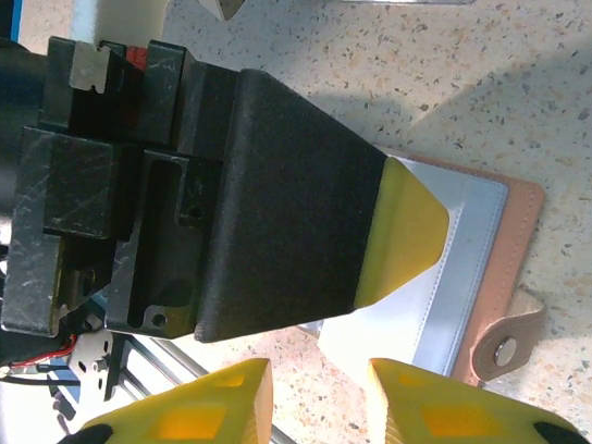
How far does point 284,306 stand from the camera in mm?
93

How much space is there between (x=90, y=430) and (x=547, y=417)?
0.069 meters

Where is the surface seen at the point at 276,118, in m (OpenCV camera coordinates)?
(-0.004, -0.021, 0.087)

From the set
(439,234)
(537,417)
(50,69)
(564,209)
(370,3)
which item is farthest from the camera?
(370,3)

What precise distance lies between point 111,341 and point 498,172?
32.3 centimetres

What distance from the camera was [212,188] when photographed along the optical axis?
93mm

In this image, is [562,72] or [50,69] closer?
[50,69]

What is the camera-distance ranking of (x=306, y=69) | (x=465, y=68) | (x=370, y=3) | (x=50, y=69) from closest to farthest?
(x=50, y=69) → (x=465, y=68) → (x=370, y=3) → (x=306, y=69)

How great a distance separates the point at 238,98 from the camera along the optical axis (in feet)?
0.289

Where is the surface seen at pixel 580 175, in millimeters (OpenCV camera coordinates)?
(104, -17, 150)

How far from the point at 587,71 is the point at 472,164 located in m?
0.051

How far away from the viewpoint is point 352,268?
0.310ft

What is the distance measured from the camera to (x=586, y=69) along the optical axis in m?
0.149

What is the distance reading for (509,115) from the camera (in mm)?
166

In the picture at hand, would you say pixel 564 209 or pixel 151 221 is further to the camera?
pixel 564 209

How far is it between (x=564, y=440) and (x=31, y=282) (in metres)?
0.095

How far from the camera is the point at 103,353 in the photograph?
365 mm

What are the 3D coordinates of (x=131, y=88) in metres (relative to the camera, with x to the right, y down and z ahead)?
(-0.036, -0.029, 0.095)

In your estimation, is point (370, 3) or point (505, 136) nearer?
point (505, 136)

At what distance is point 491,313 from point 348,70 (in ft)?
0.442

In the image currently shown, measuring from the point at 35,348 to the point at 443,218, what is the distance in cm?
38.8

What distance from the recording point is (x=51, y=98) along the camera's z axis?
8.4 cm

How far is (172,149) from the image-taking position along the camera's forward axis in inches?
3.84
